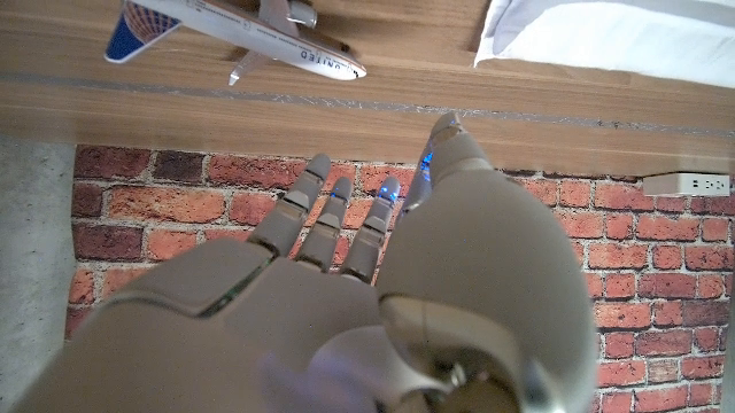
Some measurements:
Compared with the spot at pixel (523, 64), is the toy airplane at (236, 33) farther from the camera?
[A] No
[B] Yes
A

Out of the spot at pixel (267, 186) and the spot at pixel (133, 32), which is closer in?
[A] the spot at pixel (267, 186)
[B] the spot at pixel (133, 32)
B

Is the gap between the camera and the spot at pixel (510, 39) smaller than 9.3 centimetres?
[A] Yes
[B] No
B

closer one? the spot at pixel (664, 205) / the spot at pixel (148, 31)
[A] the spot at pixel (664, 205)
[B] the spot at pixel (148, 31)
B

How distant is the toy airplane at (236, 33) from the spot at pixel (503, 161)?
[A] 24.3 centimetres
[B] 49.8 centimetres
B

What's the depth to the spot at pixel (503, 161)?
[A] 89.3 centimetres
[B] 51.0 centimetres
B

